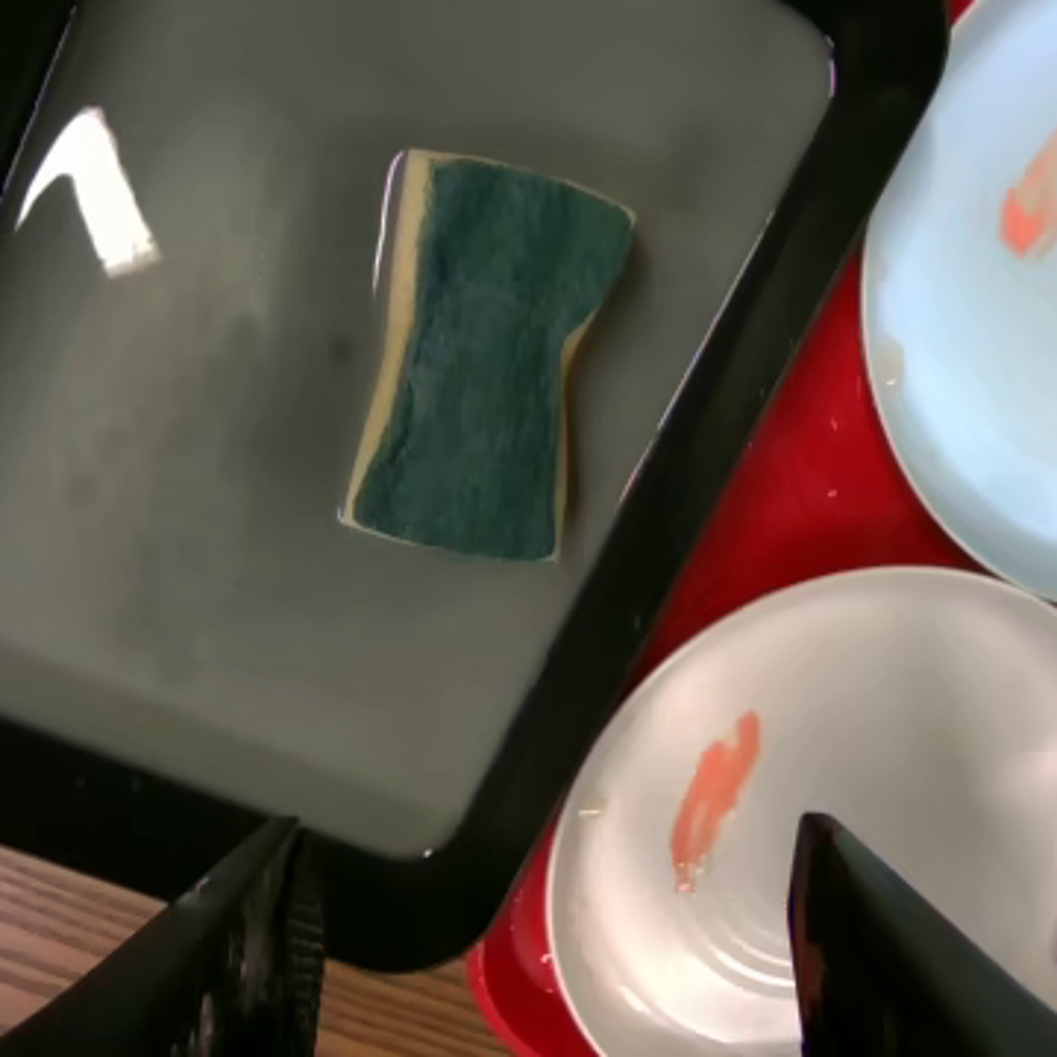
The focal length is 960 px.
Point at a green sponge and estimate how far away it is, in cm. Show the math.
Pixel: (512, 245)
Opposite edges: (448, 547), (523, 172)
Apparent size = √((523 − 448)² + (547 − 172)²) = 382 px
True size ≈ 8.6 cm
Depth = focal length × true size ÷ apparent size = 960 × 8.6 ÷ 382 = 21.6 cm
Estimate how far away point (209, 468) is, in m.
0.242
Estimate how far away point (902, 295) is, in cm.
25.4
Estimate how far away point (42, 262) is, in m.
0.226
